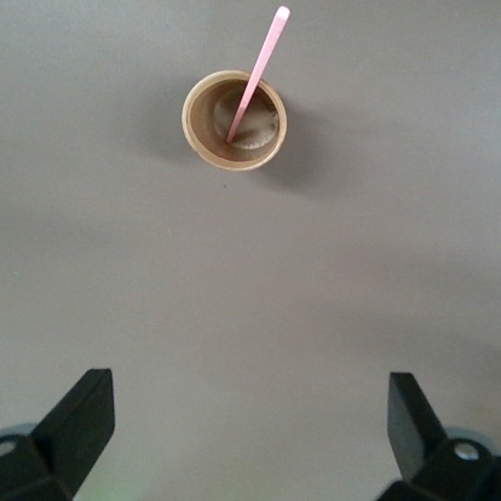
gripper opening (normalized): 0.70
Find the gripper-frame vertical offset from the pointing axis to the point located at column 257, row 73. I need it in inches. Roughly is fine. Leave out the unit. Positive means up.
6

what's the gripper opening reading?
The gripper opening reads 0.70 (normalized).

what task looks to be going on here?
It looks like the gripper is either about to take the pink stick out of the cup or has just put it in.

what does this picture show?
A wrist or gripper camera view looking down at a tan cup holding a pink stick on a grey surface.

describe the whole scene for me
A round tan cup sits on a plain grey surface with a thin pink stick leaning out of it. Two black gripper fingers show at the bottom corners of the view, and nothing is between them.

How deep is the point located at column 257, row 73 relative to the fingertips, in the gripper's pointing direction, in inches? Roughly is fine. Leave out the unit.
8

